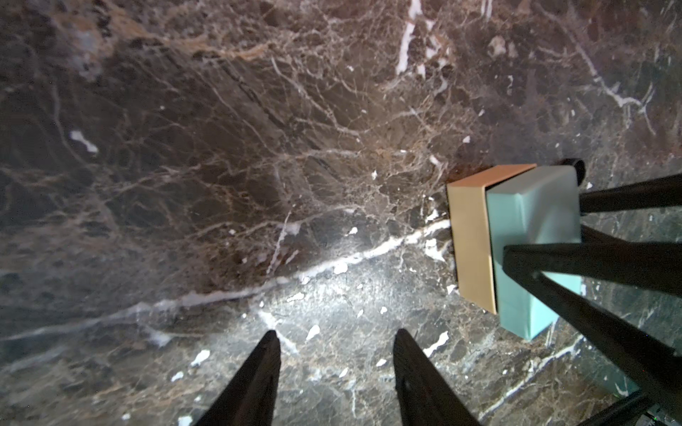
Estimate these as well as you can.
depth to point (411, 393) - 7.5cm
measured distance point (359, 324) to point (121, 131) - 14.3cm
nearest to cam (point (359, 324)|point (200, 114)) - Point (200, 114)
